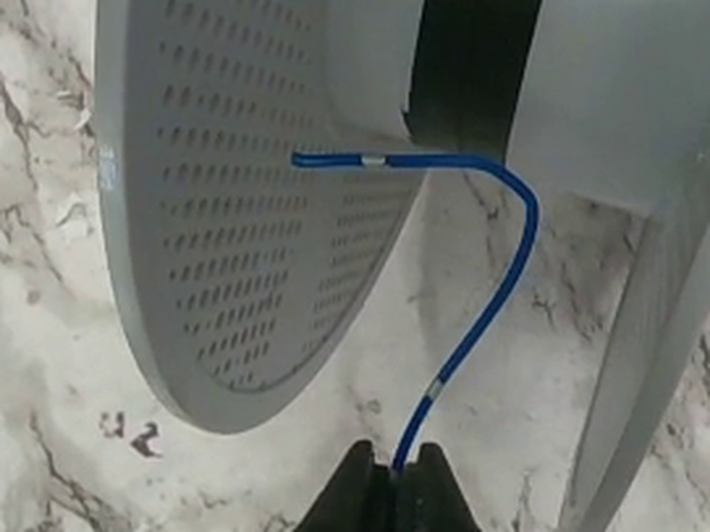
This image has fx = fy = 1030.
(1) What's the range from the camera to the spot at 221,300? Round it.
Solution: 0.15 m.
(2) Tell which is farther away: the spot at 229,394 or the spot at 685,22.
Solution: The spot at 229,394.
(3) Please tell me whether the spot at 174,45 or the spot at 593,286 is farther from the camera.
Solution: The spot at 593,286.
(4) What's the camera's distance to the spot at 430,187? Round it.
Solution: 0.29 m.
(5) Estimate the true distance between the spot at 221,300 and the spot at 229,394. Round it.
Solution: 0.02 m.
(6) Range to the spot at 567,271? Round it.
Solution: 0.28 m.
